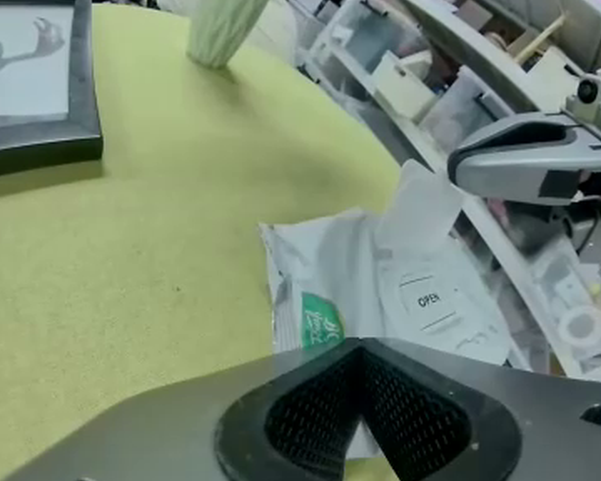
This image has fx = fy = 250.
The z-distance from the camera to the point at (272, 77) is 265 mm.
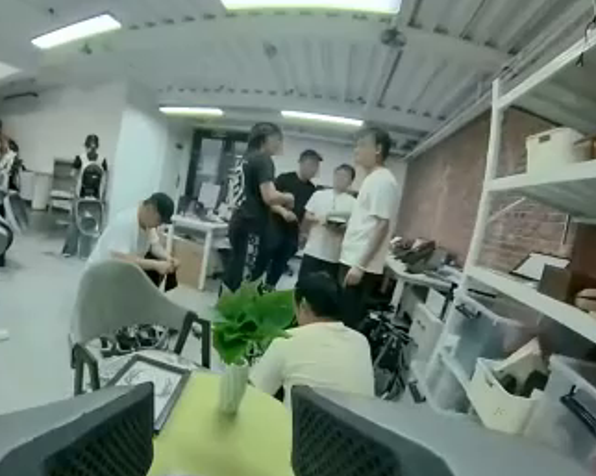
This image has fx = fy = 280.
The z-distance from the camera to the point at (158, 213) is 1759 mm.
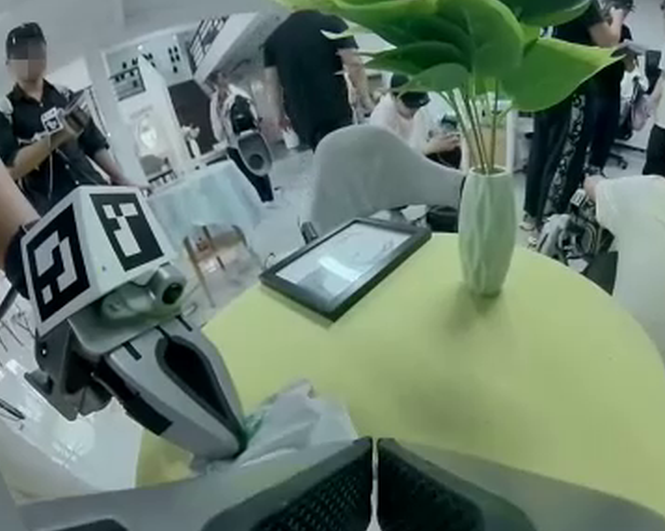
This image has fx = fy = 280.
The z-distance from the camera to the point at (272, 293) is 374 mm.
